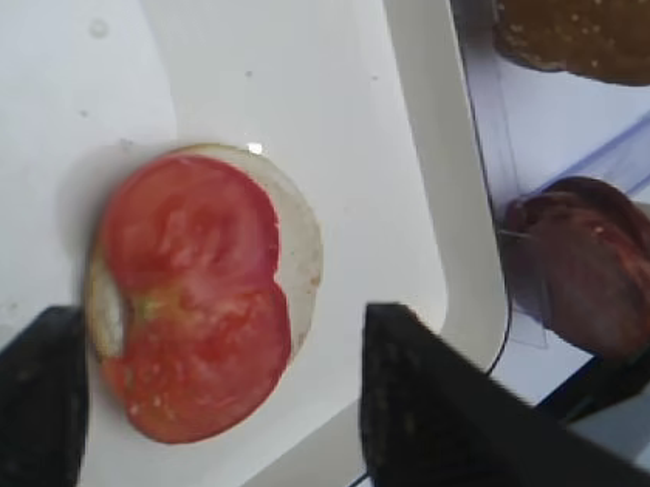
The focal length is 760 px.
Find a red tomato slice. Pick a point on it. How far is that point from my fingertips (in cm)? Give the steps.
Where the fingertips would meet: at (228, 357), depth ~ 12.1 cm
Red tomato slice: at (197, 370), depth ~ 23.7 cm
Ahead = object depth - fingertip depth = 23.7 - 12.1 = 11.6 cm
Right of the fingertips ~ -0.9 cm
Down from the fingertips ~ 3.1 cm
Straight-line distance = sqrt(ahead**2 + right**2 + down**2) = sqrt(11.6**2 + (-0.9)**2 + 3.1**2) = 12.0 cm
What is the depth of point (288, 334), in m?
0.246
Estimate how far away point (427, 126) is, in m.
0.300
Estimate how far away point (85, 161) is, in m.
0.231
